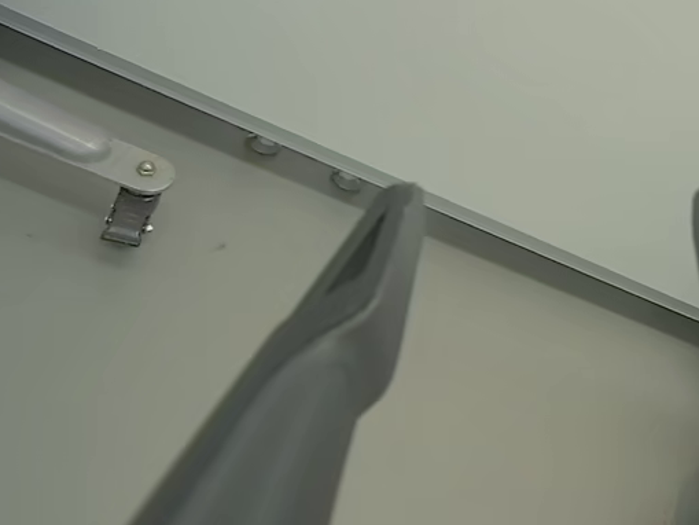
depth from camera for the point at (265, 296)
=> Roughly 29.3 in.
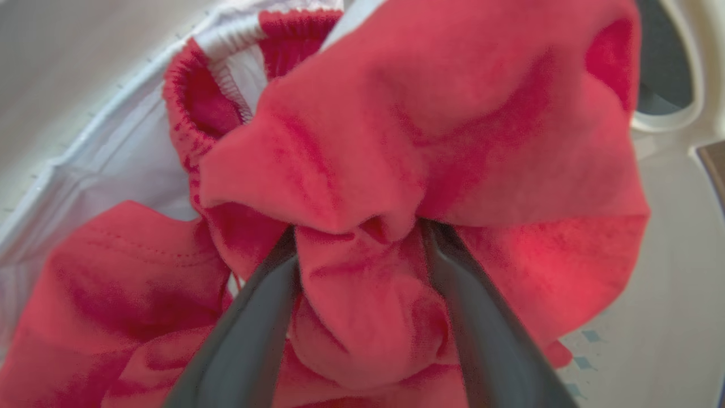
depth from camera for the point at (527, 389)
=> Roughly 2.1 in.
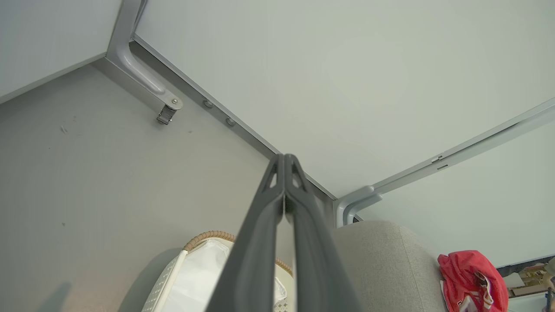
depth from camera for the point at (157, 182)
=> Roughly 21.3 in.
